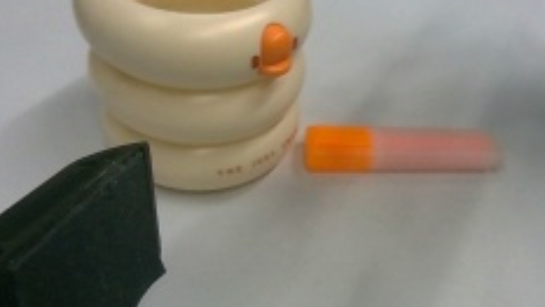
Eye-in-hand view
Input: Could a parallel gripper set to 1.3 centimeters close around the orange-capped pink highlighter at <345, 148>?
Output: no
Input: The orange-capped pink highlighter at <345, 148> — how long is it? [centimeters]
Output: 11.4 centimeters
